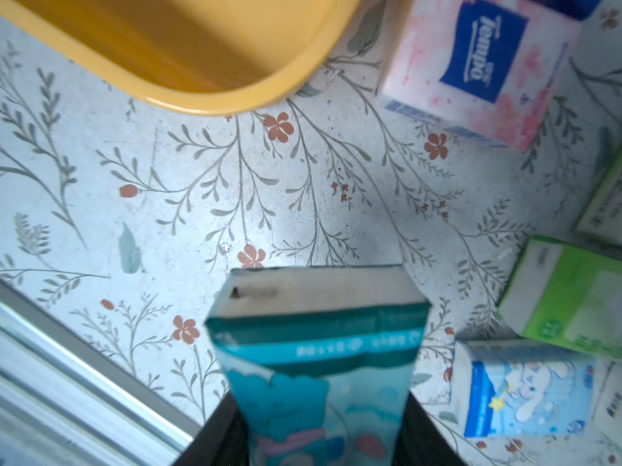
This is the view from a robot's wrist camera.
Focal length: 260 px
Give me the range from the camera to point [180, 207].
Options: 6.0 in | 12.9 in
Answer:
6.0 in
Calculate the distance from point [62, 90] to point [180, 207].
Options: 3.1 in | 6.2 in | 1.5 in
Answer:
3.1 in
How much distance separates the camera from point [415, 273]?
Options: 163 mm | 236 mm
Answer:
163 mm
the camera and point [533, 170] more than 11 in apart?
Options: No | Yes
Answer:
No
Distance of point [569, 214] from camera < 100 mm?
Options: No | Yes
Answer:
No
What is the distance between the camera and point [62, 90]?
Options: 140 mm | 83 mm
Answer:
140 mm
